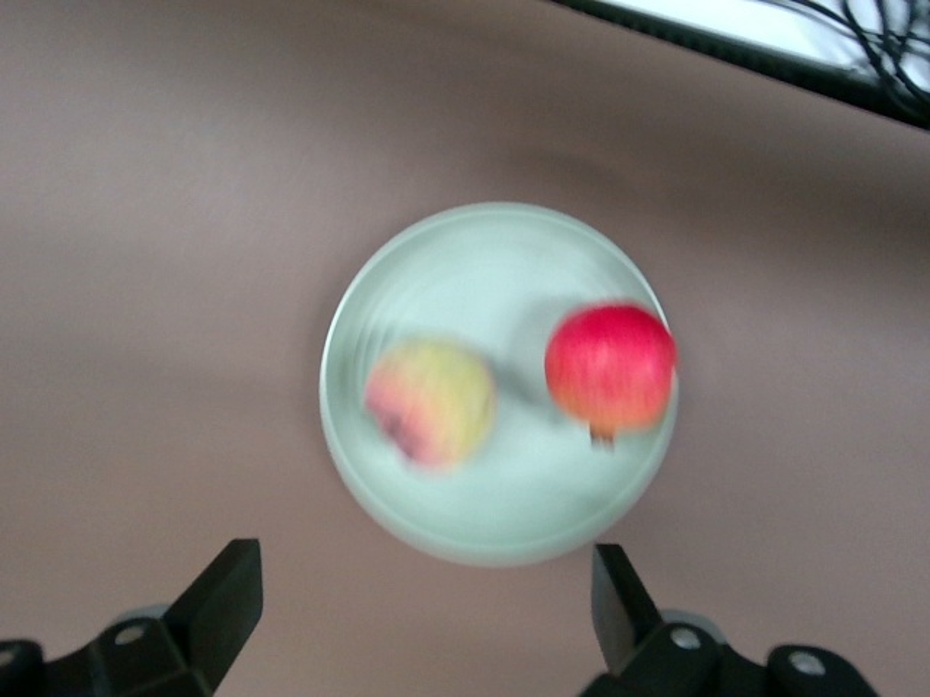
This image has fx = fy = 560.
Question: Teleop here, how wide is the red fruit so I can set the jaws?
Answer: 78 mm

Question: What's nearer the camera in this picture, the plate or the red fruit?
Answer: the red fruit

